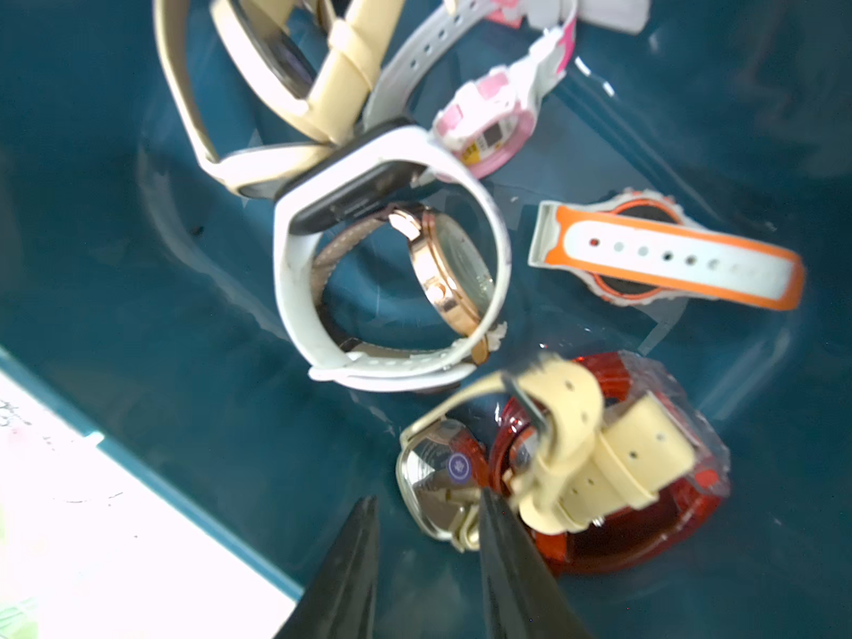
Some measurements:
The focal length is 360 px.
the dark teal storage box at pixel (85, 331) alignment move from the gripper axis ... Left by 10 cm and up by 4 cm.
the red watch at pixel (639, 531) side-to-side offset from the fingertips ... Right by 7 cm.
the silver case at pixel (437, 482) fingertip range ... 3 cm.
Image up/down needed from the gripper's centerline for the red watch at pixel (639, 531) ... Down.
